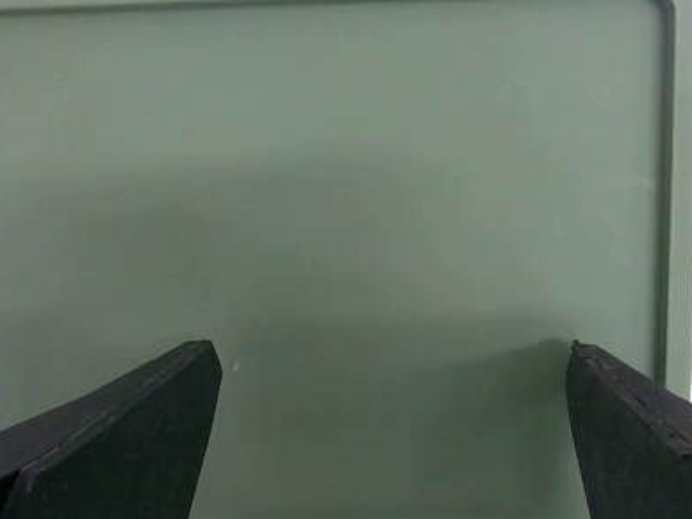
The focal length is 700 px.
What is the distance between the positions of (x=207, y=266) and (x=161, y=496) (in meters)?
0.05

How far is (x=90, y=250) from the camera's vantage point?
6.54 inches

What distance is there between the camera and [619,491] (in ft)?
0.36

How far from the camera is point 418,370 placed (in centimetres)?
15.2

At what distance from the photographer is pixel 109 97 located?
0.530 ft

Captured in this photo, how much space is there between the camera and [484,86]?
0.14 metres

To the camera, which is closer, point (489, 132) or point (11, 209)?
point (489, 132)

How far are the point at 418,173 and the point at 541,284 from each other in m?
0.04

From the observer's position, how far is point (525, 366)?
0.15m

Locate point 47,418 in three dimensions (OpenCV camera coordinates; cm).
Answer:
(-4.3, 2.3, 10.5)

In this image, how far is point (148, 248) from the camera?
16.3cm

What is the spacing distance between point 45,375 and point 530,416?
0.11m

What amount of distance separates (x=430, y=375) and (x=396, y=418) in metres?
0.01

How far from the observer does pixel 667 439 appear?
0.09 m

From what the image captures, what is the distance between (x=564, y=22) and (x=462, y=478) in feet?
0.33

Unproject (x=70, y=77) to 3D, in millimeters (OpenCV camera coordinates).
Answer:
(-61, -41, 163)

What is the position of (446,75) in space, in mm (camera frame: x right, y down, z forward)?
(21, -38, 145)

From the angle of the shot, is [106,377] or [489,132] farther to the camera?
[106,377]

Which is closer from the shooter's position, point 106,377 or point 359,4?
point 359,4

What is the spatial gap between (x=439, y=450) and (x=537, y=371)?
2.8 centimetres

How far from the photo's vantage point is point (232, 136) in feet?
0.51
